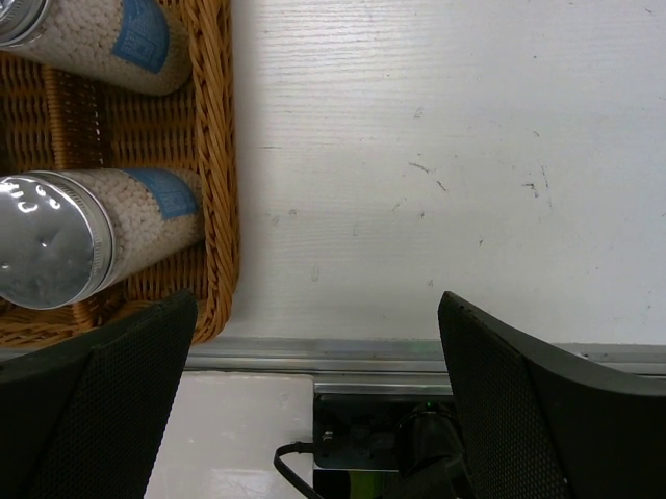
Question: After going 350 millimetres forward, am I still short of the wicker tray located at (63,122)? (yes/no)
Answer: No

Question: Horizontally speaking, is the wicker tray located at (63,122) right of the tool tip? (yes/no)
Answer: No

